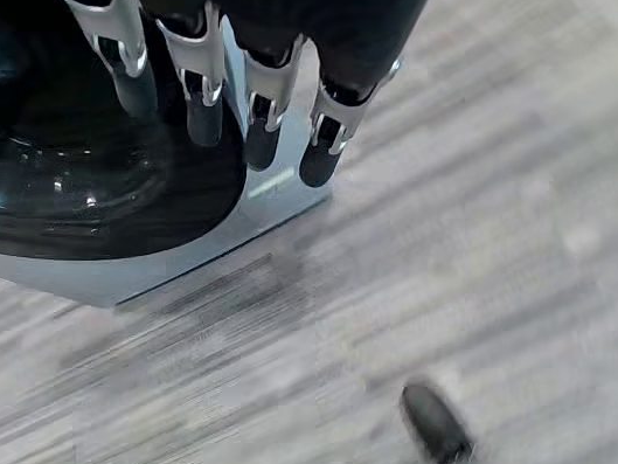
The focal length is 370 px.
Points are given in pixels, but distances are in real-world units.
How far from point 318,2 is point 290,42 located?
0.094 ft

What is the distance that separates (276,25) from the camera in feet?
0.230

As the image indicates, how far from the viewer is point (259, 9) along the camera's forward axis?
0.218 ft

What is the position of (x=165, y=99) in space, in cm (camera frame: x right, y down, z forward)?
(-8.8, -8.0, 22.7)

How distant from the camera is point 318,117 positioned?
128 mm

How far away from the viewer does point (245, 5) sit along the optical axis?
0.218ft

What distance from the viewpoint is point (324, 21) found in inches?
2.56

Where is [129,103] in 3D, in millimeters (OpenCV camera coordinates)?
(-67, -47, 138)

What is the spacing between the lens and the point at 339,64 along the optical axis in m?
0.081

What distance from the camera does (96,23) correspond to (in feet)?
0.325

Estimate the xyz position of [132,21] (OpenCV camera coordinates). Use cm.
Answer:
(-4.9, -5.8, 10.4)

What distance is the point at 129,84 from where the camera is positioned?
4.92 inches

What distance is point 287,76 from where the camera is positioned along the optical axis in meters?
0.119
